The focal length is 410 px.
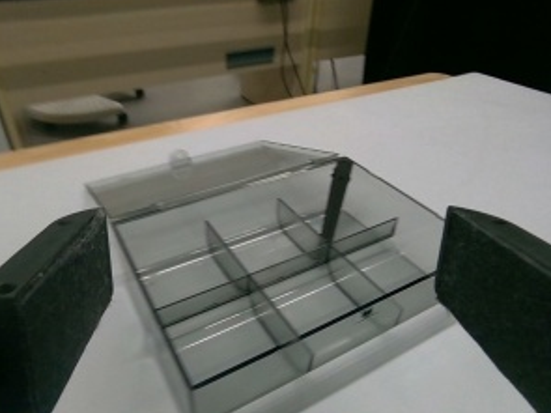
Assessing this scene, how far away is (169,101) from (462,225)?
1.933m

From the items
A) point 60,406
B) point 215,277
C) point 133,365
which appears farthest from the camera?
point 215,277

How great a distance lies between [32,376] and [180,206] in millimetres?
203

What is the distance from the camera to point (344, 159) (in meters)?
0.314

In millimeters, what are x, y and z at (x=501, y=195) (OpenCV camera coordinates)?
(193, -10, 372)

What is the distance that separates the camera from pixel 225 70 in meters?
1.460

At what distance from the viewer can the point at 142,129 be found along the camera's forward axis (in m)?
0.484

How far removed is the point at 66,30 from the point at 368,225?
1190 millimetres

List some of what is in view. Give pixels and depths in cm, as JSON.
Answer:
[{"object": "box", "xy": [273, 270], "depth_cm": 25.6}, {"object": "dark stick", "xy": [337, 202], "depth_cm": 32.0}]

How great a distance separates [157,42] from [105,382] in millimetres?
1285

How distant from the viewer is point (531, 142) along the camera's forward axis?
463mm

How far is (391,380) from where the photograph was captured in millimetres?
215

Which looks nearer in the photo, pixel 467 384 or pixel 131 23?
pixel 467 384

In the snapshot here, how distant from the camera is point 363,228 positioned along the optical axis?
317 mm

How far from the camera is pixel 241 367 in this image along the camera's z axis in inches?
6.48

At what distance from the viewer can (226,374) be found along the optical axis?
16.1 centimetres

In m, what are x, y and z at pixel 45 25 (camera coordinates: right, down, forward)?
(-0.662, -0.524, 1.095)
